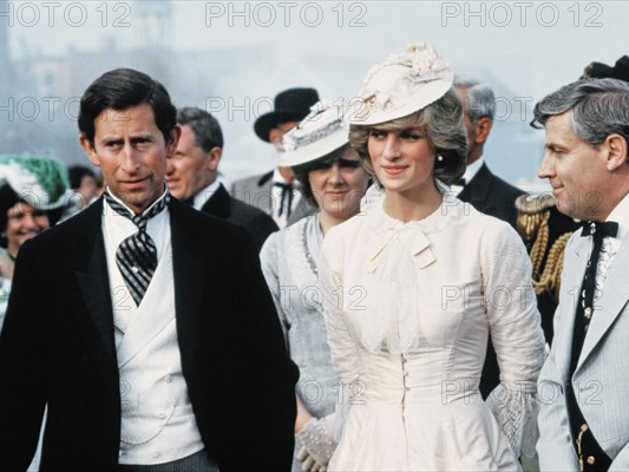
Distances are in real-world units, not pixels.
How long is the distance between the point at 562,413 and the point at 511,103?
21.3 feet

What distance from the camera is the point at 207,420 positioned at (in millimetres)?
8579

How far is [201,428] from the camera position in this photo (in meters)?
8.57

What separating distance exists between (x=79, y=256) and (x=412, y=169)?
113 cm

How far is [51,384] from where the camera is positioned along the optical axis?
28.5ft

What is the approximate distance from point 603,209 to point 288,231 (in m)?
3.24

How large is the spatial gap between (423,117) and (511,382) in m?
0.92

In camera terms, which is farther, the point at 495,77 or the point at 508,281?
the point at 495,77

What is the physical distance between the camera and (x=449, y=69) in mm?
9429

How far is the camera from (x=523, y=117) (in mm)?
16778

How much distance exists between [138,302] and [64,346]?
0.89 feet

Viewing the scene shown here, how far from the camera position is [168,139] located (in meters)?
9.15

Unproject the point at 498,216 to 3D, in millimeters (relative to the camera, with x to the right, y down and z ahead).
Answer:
(767, -81, 11600)

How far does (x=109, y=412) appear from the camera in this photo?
27.7ft

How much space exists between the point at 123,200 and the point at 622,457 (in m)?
1.99

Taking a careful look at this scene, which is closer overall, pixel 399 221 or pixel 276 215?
pixel 399 221

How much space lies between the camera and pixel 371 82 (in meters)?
9.40

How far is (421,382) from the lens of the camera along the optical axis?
29.3 ft

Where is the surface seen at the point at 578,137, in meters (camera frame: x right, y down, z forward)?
(0.81, -0.30, 8.58)

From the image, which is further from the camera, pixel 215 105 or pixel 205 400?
pixel 215 105

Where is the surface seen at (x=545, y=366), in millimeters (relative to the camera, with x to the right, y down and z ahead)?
(730, 412, 8787)
